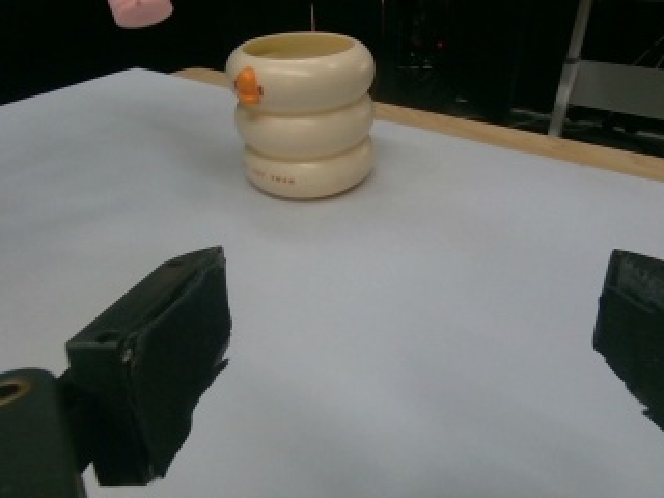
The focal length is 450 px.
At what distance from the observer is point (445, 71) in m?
1.990

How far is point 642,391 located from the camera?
3.01 inches

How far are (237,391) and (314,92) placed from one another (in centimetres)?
18.5

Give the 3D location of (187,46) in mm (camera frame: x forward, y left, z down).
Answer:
(1054, 327, -463)

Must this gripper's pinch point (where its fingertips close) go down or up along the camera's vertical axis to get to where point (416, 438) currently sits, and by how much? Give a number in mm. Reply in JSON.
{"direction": "down", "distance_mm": 70}

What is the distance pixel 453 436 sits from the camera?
17.9 centimetres

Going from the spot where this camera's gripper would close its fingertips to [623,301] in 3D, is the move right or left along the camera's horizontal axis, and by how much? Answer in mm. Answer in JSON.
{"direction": "right", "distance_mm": 37}

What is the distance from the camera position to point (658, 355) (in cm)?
7.2

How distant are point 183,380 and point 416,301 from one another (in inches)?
7.17

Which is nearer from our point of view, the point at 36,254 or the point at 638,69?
the point at 36,254

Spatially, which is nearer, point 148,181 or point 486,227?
point 486,227

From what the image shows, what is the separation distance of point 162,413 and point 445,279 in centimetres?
20.7

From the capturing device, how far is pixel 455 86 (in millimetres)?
2006

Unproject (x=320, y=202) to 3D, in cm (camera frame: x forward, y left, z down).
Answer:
(33.3, 0.8, -3.4)

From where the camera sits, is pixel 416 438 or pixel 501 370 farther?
pixel 501 370

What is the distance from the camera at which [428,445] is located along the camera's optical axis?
17.7 centimetres

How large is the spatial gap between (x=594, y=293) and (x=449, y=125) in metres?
0.299

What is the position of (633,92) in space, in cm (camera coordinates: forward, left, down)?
(138.4, -98.1, -51.0)

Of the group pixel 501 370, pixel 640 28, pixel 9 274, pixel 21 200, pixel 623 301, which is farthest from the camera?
pixel 640 28

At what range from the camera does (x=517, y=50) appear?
1.500m

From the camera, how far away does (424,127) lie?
48.8cm

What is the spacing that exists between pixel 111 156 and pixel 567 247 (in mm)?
383

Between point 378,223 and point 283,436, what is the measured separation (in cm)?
16.2

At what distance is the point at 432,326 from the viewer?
0.228 meters

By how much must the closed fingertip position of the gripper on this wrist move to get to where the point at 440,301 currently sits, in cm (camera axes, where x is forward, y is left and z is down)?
(13.1, -4.2, 2.2)

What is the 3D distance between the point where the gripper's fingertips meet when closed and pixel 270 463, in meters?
0.109

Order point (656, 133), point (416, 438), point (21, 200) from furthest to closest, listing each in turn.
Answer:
point (656, 133), point (21, 200), point (416, 438)
